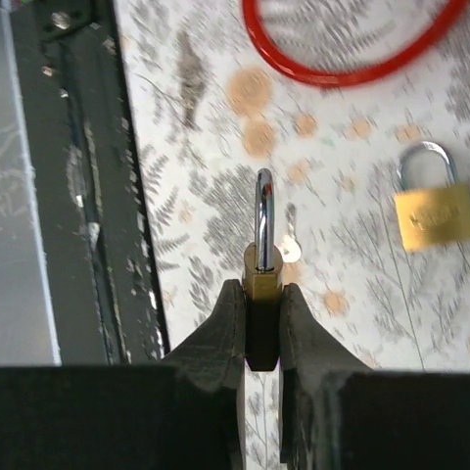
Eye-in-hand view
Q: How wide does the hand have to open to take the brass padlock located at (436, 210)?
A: ~48mm
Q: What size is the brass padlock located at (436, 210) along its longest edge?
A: ~74mm
